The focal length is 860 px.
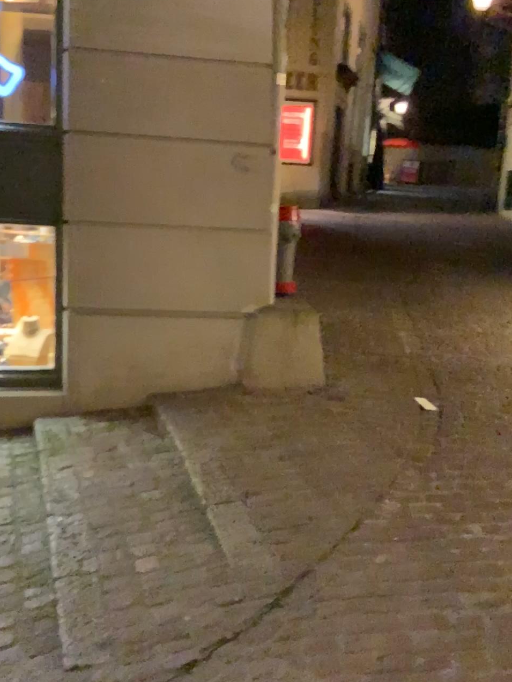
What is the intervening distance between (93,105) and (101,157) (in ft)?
0.88

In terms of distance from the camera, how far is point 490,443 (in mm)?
4022

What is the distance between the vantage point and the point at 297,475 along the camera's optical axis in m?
3.70

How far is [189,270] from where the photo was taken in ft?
15.8

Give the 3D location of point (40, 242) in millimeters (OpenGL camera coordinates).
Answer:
(-1192, 545, -4734)

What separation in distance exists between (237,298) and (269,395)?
602 mm

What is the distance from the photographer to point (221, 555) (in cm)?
307

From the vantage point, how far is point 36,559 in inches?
124

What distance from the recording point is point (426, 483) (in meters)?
3.60

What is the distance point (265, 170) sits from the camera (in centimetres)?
482

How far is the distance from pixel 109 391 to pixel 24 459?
0.75m

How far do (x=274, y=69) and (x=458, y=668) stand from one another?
3.40m

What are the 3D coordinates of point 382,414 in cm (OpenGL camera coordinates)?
(65, -38, -440)

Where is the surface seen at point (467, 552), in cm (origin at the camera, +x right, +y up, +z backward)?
(74, -74, -298)

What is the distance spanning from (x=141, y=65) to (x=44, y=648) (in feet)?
10.2

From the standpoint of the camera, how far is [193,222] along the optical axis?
476 cm

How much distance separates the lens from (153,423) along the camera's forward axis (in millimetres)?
4475

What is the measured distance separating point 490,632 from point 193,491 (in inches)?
58.6
